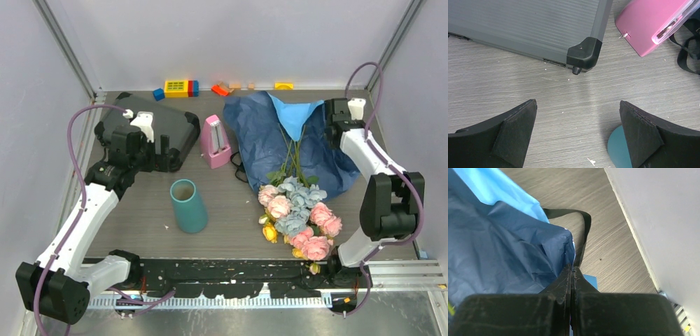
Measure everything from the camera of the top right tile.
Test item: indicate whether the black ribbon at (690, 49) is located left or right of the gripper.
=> Right
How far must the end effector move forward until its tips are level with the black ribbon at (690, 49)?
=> 8.0 inches
